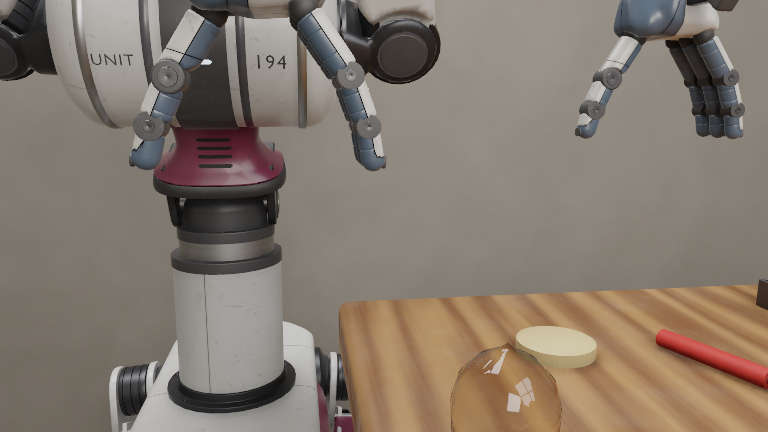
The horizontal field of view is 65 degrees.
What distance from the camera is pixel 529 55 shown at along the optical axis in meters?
1.712

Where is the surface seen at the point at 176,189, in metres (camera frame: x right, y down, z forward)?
(-0.275, -0.035, 0.794)

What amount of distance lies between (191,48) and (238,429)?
0.593 metres

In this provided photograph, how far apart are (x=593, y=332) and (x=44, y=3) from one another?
68.7cm

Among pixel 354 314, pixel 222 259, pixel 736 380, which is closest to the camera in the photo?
pixel 736 380

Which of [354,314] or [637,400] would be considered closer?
[637,400]

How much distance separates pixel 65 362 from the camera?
1.685 metres

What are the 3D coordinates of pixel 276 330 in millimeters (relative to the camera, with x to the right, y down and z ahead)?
(-163, 174, 909)

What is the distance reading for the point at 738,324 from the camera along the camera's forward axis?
59.6cm

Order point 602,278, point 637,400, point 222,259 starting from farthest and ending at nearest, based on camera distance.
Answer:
point 602,278
point 222,259
point 637,400

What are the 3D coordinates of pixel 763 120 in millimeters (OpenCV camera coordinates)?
(1175, -296, 1853)

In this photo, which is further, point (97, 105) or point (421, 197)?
point (421, 197)

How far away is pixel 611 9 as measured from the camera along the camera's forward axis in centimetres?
172.1

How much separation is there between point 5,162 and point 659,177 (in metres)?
1.857

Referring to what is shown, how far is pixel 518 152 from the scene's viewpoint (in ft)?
5.774

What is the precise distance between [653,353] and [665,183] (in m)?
1.480

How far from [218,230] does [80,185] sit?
961 mm

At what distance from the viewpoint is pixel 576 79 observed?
174.4cm

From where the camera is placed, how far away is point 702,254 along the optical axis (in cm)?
190.9

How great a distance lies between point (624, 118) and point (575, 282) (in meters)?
0.518

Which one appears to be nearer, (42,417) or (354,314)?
(354,314)

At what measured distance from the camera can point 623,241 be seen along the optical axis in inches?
73.27

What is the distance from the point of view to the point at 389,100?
66.09 inches
